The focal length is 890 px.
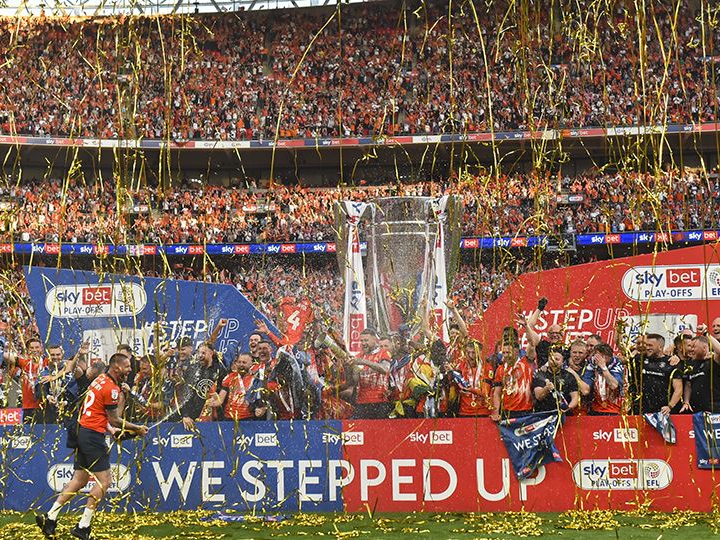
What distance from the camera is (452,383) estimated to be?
8.21m

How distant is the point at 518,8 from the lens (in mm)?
4887

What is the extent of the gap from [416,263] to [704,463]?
3644 mm

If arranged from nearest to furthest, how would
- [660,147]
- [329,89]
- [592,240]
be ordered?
[660,147]
[592,240]
[329,89]

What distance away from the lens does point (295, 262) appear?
94.9 ft

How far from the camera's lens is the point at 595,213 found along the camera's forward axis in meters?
27.2

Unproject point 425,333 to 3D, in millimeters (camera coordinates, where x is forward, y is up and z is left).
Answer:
(8617, -614, -633)

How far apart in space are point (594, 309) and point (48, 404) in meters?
6.35

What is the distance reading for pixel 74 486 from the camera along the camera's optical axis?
23.4 feet

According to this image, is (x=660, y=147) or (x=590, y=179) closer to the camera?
(x=660, y=147)

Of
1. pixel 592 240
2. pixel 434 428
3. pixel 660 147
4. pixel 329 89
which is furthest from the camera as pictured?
pixel 329 89

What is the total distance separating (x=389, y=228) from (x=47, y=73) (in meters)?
23.5

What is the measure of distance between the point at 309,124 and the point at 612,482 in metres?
24.0

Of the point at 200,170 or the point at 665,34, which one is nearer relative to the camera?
the point at 665,34

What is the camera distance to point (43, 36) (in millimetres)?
32784

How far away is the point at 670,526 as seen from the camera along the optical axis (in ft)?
22.6

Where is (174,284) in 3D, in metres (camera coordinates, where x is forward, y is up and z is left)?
(8.97, -0.15, 1.86)

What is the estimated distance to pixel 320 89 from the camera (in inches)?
1231

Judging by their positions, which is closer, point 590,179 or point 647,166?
point 647,166

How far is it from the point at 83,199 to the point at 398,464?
1012 inches

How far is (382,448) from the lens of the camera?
7971 millimetres

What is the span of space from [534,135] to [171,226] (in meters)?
24.3

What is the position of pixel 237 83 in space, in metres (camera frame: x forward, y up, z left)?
(31.91, 6.66, 4.37)
